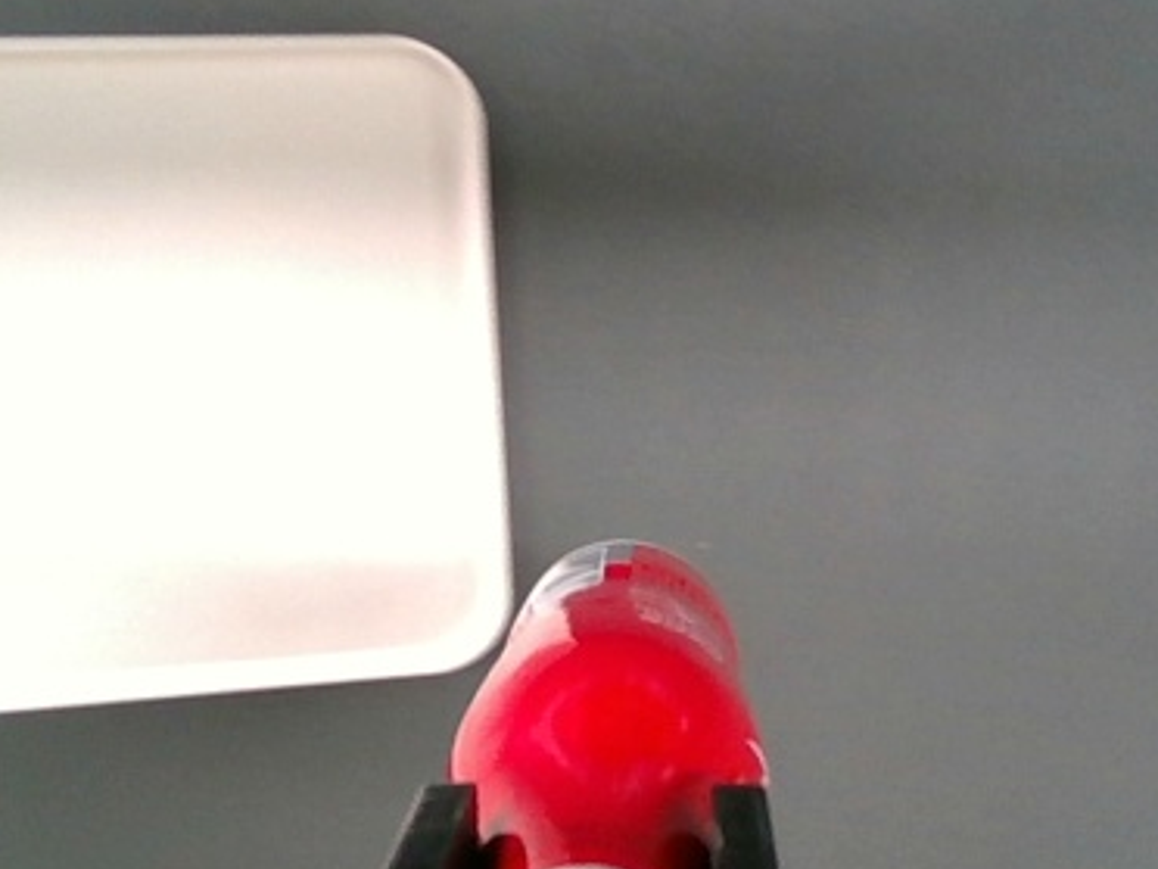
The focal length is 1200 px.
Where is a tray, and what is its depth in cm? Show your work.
Location: (51, 378)
Edges: (73, 43), (76, 706)
Size in pixels = √((76 − 73)² + (706 − 43)²) = 663 px
Physical size ≈ 26.7 cm
Distance = focal length × physical size ÷ size in pixels = 1200 × 26.7 ÷ 663 = 48.3 cm
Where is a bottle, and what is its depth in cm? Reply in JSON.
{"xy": [602, 699], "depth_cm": 16.6}
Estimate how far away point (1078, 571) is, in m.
0.569
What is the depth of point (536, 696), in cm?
16.9
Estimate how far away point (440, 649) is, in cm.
51.6
